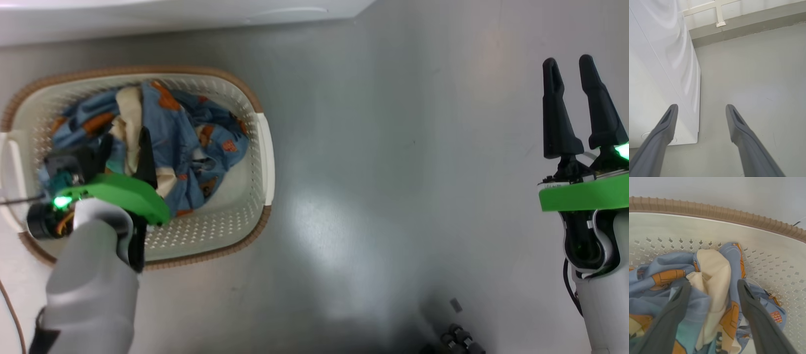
closer to camera (pixel [759, 12] vs pixel [788, 106]): pixel [788, 106]
camera-to-pixel [742, 82] distance (centimeters): 56.2
deeper of pixel [695, 108] and pixel [690, 18]: pixel [690, 18]
camera-to-pixel [682, 86] distance (centimeters): 31.0
pixel [785, 118] distance from lens (centimeters): 41.6
